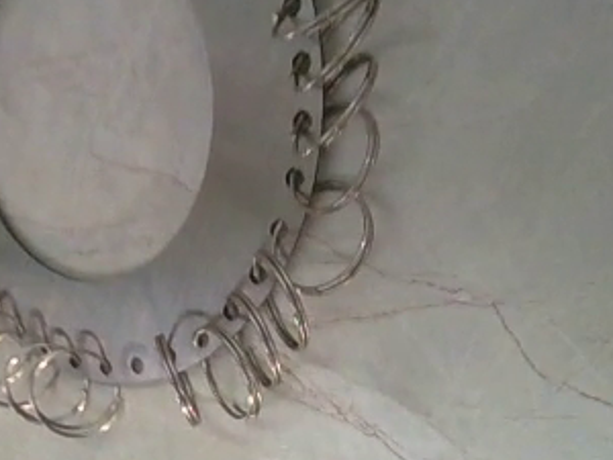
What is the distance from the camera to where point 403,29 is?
0.16 meters

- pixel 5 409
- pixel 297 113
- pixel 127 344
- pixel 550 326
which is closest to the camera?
pixel 550 326

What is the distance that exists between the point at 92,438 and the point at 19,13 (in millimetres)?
116

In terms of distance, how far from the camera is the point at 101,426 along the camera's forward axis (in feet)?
0.68

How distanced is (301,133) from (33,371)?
109 millimetres

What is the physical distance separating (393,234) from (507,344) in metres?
0.03

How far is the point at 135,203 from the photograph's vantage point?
19.4 cm

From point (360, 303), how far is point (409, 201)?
0.076 ft

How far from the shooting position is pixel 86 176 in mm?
202

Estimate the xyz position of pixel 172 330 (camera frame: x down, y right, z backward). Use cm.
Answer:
(2.4, -3.3, -19.2)

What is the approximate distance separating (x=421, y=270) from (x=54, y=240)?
0.10 m

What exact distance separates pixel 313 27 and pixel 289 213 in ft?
0.12

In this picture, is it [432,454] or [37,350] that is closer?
[432,454]

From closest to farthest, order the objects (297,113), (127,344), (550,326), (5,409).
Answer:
(550,326), (297,113), (127,344), (5,409)

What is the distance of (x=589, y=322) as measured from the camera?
0.477 feet

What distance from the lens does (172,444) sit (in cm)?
19.6

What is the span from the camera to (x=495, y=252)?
0.15 m

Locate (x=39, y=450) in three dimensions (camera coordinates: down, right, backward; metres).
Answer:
(0.064, -0.077, -0.221)

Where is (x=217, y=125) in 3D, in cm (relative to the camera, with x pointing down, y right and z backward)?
(-2.3, -2.0, -18.0)

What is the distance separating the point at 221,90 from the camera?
0.587ft

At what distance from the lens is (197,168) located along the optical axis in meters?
0.18

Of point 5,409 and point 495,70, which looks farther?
point 5,409
